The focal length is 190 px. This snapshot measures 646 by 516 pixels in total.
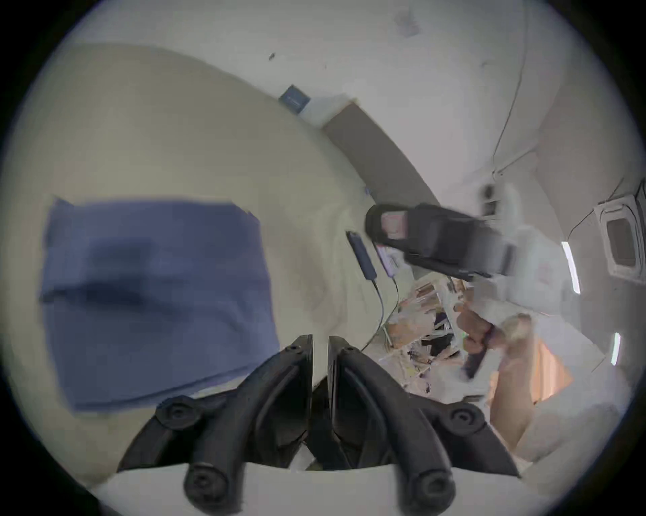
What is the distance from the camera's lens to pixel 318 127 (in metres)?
1.121

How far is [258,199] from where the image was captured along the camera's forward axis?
11.92 inches

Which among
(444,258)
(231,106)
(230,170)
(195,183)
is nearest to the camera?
(444,258)

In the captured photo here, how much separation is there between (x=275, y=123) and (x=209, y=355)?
27.19 inches

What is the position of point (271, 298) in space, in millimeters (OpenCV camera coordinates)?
(-68, 51, 238)

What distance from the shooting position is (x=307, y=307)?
286 mm

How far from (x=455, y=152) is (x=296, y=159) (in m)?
2.989

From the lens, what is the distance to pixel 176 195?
0.180 meters

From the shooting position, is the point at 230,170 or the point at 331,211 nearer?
the point at 230,170

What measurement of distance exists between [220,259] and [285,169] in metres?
0.315

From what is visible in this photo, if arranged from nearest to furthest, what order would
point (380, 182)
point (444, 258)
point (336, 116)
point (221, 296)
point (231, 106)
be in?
point (444, 258) → point (221, 296) → point (231, 106) → point (380, 182) → point (336, 116)

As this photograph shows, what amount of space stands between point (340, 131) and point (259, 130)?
778 millimetres

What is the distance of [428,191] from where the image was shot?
2.553ft

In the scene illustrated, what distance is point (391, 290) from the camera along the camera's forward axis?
608mm

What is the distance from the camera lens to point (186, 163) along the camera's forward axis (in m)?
0.207

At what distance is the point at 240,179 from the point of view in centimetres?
28.8

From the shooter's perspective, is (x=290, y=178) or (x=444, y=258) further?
(x=290, y=178)

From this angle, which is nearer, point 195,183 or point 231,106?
point 195,183

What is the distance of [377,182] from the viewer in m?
0.895

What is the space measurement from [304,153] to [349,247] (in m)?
0.357

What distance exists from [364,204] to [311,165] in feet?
0.991

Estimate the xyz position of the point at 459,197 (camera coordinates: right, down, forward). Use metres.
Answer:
(3.242, -1.473, 3.664)

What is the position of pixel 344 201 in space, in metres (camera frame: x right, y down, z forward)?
(0.072, -0.196, 0.628)
